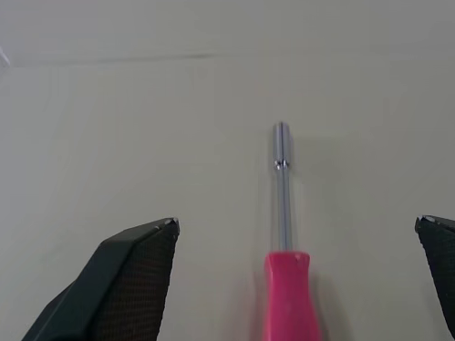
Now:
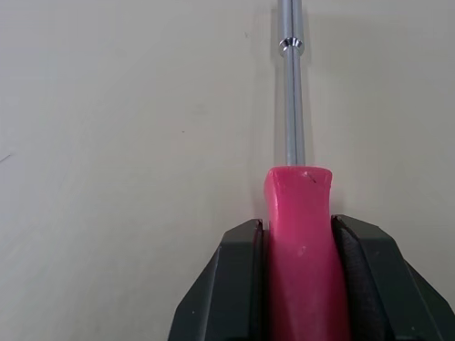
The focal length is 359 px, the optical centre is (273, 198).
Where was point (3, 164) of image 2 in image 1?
[72, 254]
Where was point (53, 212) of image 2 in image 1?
hidden
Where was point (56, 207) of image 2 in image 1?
hidden
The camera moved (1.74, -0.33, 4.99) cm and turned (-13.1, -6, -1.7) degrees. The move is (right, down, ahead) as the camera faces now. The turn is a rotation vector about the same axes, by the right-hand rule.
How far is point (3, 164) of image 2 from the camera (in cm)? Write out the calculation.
In image 1: (72, 254)
Lens distortion: too large to triangulate
Depth by eye ≈ 11.7 cm
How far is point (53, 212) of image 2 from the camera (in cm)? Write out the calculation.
In image 1: hidden, so can't triangulate
Depth by eye ≈ 10.8 cm
